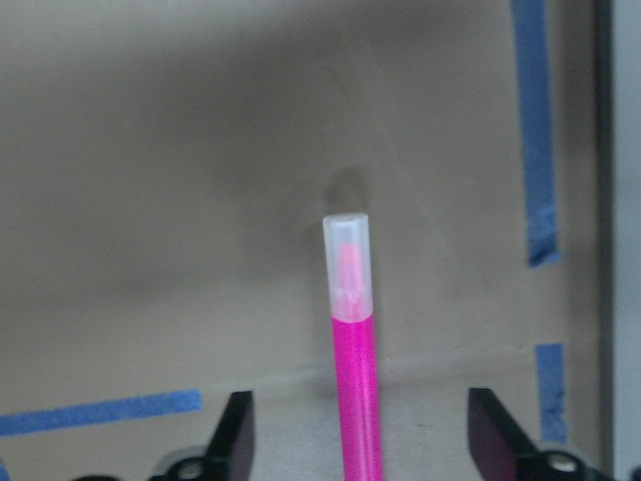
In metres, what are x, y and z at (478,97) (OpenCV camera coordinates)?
(0.051, -0.048, 0.154)

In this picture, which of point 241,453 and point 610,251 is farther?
point 610,251

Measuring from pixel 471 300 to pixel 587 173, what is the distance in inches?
2.29

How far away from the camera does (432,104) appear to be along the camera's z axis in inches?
6.12

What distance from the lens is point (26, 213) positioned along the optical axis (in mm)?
175

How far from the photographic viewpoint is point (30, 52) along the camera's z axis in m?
0.16

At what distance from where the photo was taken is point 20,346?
0.620 ft

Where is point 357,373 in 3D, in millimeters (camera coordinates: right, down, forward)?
(12, 47, 166)

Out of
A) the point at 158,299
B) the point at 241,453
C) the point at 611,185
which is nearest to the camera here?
the point at 241,453

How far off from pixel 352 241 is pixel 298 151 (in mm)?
37

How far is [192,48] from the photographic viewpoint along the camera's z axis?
0.16 m

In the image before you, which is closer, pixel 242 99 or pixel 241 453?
pixel 241 453

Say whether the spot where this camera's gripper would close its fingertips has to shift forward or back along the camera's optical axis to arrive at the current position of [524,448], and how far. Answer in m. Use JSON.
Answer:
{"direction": "back", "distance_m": 0.046}

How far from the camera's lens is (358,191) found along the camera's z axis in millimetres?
164

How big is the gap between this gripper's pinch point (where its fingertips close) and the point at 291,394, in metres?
0.04

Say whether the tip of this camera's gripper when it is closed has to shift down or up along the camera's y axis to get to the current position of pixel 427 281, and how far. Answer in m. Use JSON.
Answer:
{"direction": "up", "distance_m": 0.043}

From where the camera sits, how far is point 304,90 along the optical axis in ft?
0.52

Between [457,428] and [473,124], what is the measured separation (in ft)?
0.38

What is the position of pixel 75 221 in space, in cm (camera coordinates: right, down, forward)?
(-9.3, -0.8, 17.4)

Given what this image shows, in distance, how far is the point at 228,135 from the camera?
0.533 ft

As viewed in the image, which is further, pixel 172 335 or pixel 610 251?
pixel 172 335

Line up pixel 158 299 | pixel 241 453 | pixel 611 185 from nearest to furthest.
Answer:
1. pixel 241 453
2. pixel 611 185
3. pixel 158 299

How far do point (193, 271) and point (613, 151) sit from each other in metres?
0.15

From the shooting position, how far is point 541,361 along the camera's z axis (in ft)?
0.57

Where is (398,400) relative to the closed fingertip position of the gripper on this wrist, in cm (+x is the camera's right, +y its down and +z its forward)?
(1.7, 0.5, 2.3)

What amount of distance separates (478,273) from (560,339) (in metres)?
0.04

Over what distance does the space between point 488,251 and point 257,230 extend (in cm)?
8.3
